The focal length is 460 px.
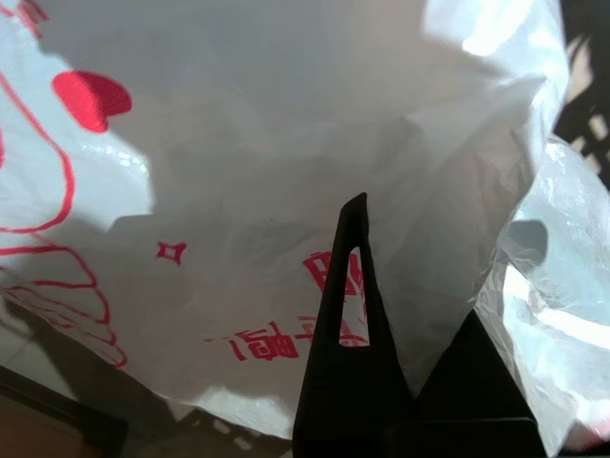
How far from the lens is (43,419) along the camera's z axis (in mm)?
636

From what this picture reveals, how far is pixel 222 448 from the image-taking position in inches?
29.34

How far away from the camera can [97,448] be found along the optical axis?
25.90 inches

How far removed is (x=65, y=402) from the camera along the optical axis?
0.663 m

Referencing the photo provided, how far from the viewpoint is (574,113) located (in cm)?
52.6

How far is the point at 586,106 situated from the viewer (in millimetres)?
523

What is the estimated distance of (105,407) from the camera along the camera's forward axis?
683mm
